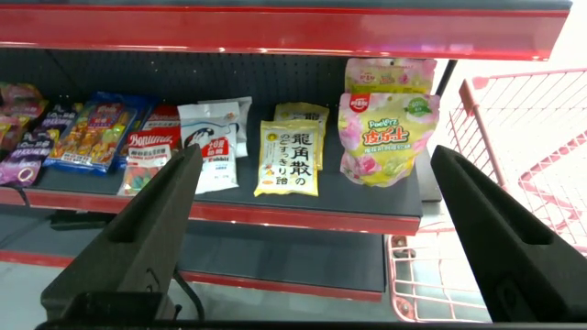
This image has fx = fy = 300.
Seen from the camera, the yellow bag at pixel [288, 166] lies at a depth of 64 cm.
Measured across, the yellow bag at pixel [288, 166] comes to 12 cm.
